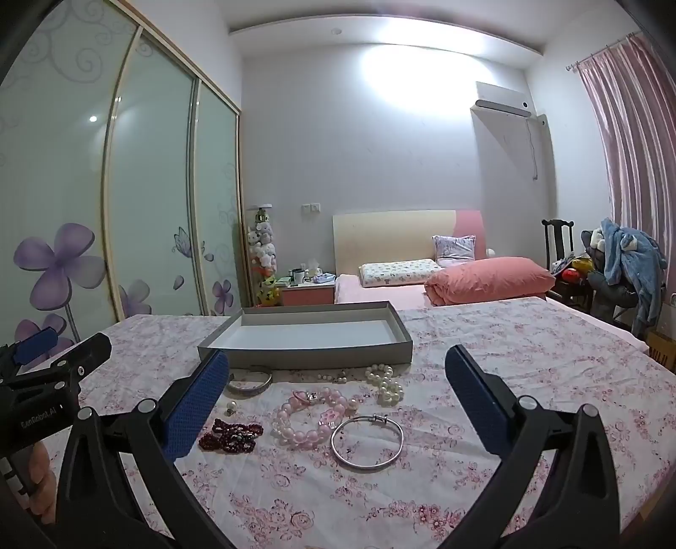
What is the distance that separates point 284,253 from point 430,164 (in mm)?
1635

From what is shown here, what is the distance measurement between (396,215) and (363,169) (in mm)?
528

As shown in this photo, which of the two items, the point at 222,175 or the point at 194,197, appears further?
the point at 222,175

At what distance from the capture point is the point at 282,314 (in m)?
0.54

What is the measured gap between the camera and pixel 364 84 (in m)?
2.11

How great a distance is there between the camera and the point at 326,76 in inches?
83.05

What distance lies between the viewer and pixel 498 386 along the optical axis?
0.07m

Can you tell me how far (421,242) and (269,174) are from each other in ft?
5.09

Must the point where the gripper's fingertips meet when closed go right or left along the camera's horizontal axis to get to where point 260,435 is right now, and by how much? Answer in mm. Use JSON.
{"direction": "left", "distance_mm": 79}

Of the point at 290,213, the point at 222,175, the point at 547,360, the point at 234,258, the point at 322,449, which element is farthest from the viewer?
the point at 290,213

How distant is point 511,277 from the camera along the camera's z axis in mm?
1131

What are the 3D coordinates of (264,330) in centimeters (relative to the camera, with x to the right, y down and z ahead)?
(-14.7, 11.3, 50.4)

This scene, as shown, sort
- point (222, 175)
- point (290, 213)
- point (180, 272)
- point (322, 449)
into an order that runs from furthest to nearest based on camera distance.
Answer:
1. point (290, 213)
2. point (222, 175)
3. point (180, 272)
4. point (322, 449)

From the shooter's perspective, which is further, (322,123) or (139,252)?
(322,123)

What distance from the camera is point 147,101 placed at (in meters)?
0.90

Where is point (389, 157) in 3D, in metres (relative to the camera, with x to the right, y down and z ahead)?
(0.482, -1.092, 2.241)

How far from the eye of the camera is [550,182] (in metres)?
2.16

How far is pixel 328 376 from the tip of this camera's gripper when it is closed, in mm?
224

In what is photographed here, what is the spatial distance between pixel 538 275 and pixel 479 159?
5.467 ft

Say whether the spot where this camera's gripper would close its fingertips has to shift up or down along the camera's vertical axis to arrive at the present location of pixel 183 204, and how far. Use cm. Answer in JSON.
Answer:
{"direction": "up", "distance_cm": 49.0}

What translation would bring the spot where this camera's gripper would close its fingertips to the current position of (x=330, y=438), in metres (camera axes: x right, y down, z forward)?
(-0.008, 0.118, 0.080)

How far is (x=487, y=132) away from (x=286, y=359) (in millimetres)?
2943

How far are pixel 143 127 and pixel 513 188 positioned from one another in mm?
3195

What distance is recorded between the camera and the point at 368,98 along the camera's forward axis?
2.14 metres

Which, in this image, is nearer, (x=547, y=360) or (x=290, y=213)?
(x=547, y=360)

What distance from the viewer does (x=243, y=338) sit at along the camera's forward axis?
461mm

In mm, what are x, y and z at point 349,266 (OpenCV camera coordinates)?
(106, -72, 2335)
